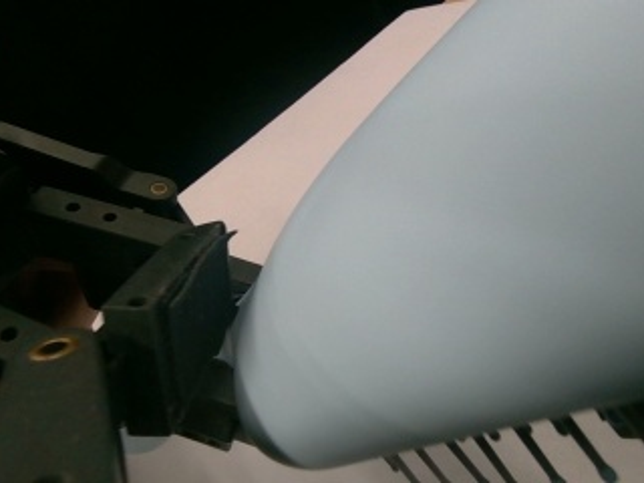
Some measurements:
1. I want to know how far the surface at <135, 292> is from the camera. In mm, please. Don't use digits.
eighty-five millimetres
2. Checking: how far is the surface at <304, 357> from my camera right now? In mm, please. Don't use digits.
seventy-six millimetres
3. Please identify which of the surface at <186, 341> and the surface at <318, 101> is nearest the camera.
the surface at <186, 341>
4. Hey, which is nearer the camera, the surface at <103, 337> or the surface at <425, 21>?
the surface at <103, 337>
5. How far does the camera sit from the surface at <83, 206>? In mm, please. Don't use digits.
one hundred four millimetres
6. Kindly provide the distance between the surface at <83, 206> and the surface at <304, 357>. In mm, please. Don't use digits.
sixty-six millimetres
